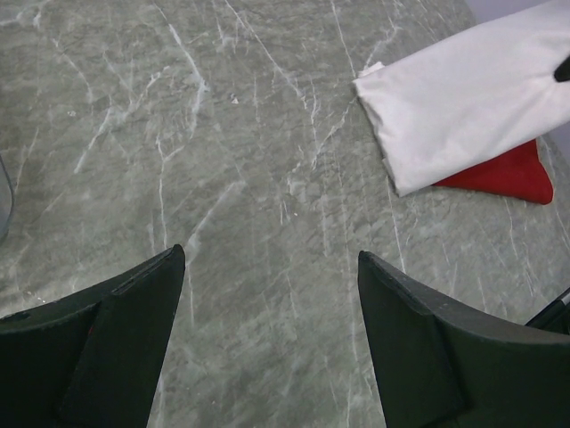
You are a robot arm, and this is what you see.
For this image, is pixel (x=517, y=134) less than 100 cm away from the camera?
Yes
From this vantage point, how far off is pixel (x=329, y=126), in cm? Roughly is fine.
Approx. 47 cm
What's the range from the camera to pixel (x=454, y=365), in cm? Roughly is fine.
Approx. 7 cm
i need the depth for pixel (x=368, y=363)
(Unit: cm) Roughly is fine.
Approx. 38 cm
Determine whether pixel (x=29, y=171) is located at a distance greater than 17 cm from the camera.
Yes
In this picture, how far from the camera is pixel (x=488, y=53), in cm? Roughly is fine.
Approx. 42 cm
